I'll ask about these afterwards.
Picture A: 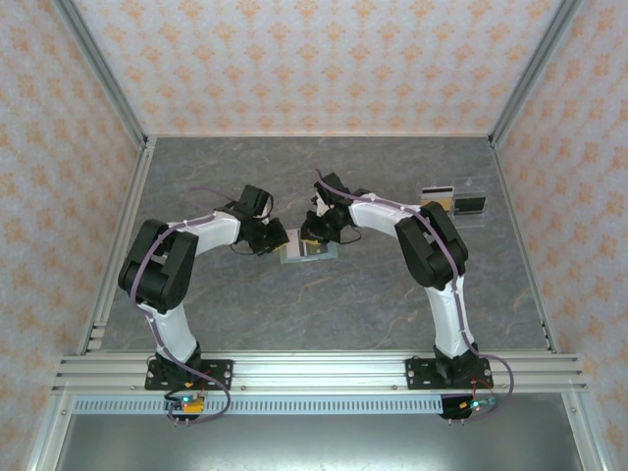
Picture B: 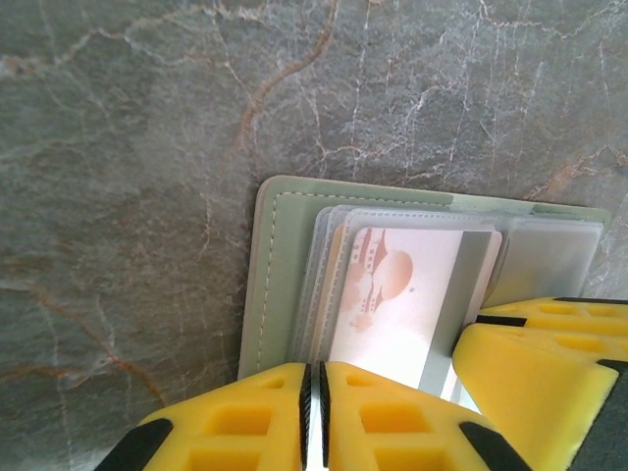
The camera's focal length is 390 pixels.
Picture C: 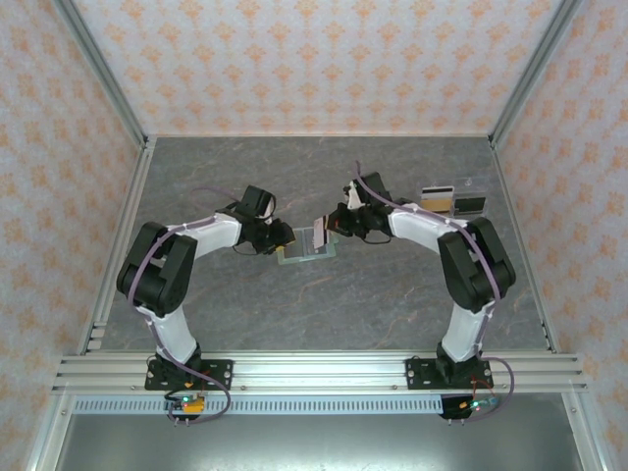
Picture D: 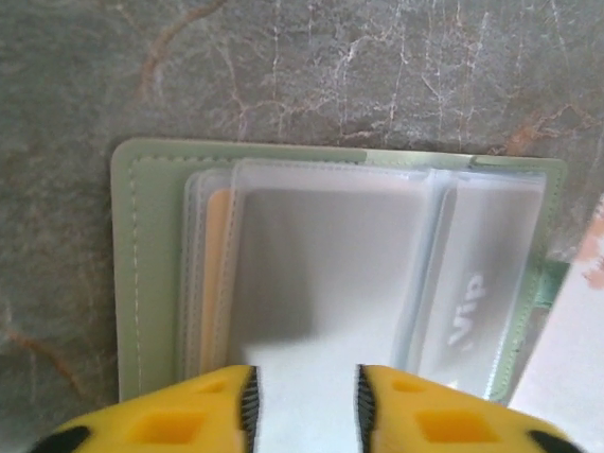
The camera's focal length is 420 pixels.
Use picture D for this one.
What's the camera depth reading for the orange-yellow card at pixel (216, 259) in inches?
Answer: That's 3.6 inches.
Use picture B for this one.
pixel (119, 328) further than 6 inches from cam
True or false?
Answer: False
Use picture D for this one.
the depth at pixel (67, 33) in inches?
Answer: It's about 2.6 inches away.
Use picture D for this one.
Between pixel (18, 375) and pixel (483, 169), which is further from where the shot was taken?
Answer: It's pixel (483, 169).
